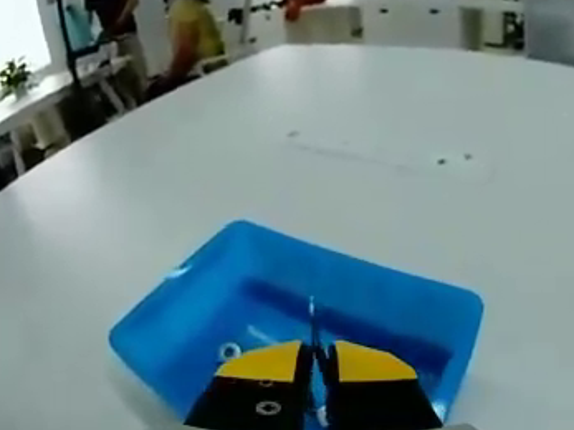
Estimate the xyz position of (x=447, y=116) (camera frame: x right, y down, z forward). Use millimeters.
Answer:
(220, -132, 432)

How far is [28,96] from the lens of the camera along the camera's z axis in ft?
6.020

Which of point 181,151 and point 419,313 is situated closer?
point 419,313

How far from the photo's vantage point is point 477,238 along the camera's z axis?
252mm

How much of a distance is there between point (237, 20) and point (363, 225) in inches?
126.87

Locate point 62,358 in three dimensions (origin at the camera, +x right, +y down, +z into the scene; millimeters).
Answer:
(-179, 119, 221)

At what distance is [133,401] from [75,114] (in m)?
2.661

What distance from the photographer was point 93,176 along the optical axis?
0.480 m

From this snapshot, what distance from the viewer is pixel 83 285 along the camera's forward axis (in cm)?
28.8

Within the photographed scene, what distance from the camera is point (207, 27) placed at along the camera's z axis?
172.4 centimetres

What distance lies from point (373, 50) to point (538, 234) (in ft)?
2.378

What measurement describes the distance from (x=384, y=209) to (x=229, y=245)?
145 mm

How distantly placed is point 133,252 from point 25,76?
2974 millimetres

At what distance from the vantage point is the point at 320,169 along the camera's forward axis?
0.377 m

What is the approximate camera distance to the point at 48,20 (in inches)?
124.43

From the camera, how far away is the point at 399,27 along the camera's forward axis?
2.183m

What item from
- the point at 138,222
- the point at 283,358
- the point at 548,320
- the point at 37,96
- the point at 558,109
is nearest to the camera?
the point at 283,358

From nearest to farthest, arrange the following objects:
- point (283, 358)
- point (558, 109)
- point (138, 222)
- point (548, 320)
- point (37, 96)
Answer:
point (283, 358) → point (548, 320) → point (138, 222) → point (558, 109) → point (37, 96)

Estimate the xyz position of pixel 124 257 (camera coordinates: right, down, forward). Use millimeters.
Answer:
(-157, 44, 313)

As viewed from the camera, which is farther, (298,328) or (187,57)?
(187,57)

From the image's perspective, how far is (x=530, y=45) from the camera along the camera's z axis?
99.4 cm

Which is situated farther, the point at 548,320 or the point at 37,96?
the point at 37,96

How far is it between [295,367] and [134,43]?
2557mm
